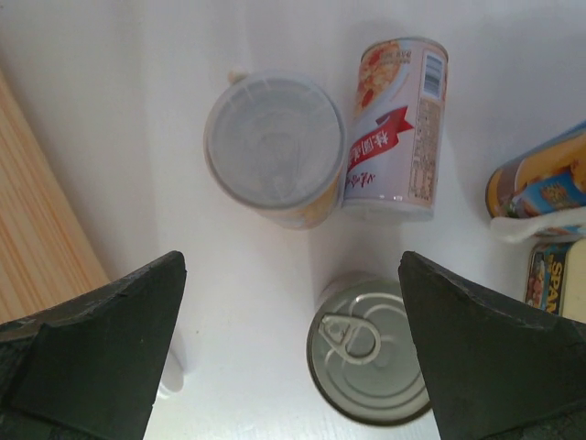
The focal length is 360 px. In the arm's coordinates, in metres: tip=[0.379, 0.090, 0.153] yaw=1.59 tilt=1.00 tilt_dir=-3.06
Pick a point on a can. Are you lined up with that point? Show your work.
Can: at (394, 158)
Going straight down, the gripper lands at: (309, 258)
Offset right in the image ≈ 0.059 m
Offset up in the image ≈ 0.065 m
Image right, in the arm's axes = (cos(yaw), sin(yaw)) = (cos(1.59), sin(1.59)) = (-0.019, 1.000)
Image up, in the arm's axes = (-sin(yaw), cos(yaw)) = (-1.000, -0.019)
Move = offset right × image right + offset up × image up = 0.059 × (-0.019, 1.000) + 0.065 × (-1.000, -0.019) = (-0.066, 0.058) m
Target = tip + move = (0.379, 0.090) + (-0.066, 0.058) = (0.313, 0.148) m
Distance to move = √((-0.066)² + 0.058²) = 0.088 m
Lined up (within 0.02 m)? 0.088 ≥ 0.02, so no
